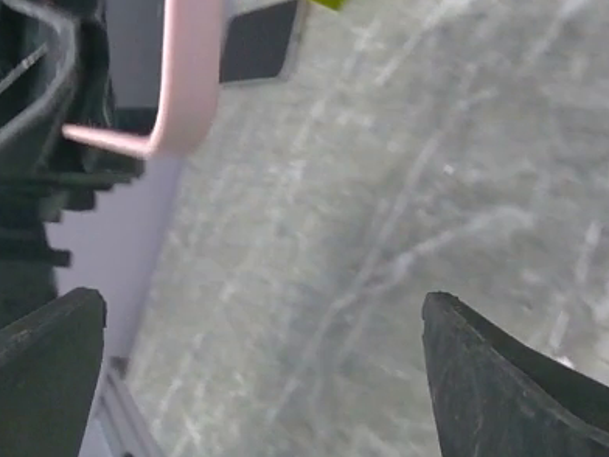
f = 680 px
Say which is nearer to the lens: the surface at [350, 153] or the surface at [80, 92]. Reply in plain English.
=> The surface at [80, 92], it seems.
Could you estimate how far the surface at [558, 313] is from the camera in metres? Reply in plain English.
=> The camera is 0.296 m from the surface at [558, 313].
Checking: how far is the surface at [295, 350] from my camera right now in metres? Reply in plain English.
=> 0.466 m, roughly.
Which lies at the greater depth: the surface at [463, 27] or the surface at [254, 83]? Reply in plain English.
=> I'd go with the surface at [254, 83].
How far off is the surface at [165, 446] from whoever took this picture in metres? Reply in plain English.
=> The camera is 0.619 m from the surface at [165, 446].
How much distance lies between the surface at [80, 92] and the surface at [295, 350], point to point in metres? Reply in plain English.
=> I'd say 0.296 m.
